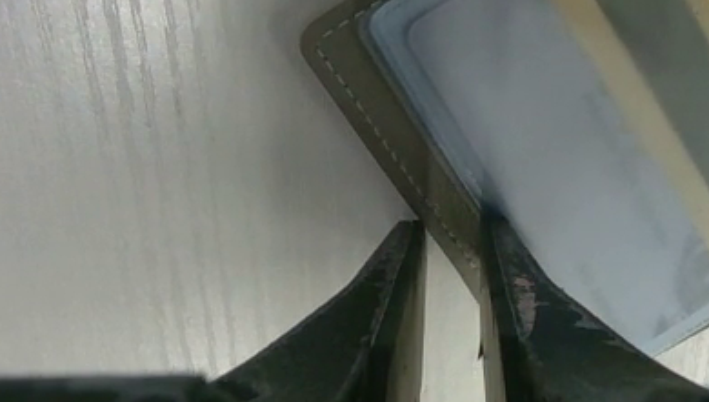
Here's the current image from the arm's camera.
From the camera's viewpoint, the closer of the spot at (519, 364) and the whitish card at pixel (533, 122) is the spot at (519, 364).
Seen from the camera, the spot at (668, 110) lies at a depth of 5.3 in.
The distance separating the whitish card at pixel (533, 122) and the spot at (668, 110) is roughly 1.0 in.
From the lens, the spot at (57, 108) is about 5.3 in away.
